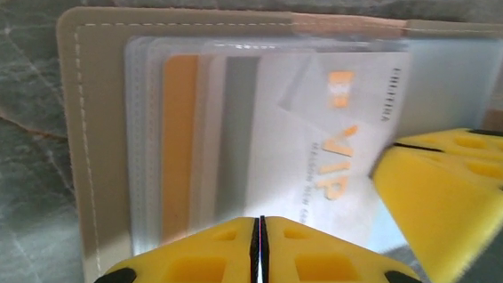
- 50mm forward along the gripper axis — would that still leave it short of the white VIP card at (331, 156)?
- no
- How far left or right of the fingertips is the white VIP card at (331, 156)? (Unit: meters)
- 0.023m to the right
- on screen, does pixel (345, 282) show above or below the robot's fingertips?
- below
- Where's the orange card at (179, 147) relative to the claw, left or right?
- left
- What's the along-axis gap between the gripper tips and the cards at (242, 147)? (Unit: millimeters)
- 12mm
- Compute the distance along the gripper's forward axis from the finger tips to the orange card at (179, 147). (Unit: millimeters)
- 7mm
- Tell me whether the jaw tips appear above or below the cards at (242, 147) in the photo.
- below
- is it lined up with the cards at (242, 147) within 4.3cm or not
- yes
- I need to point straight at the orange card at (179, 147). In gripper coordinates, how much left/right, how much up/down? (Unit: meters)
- 0.021m to the left, 0.022m up
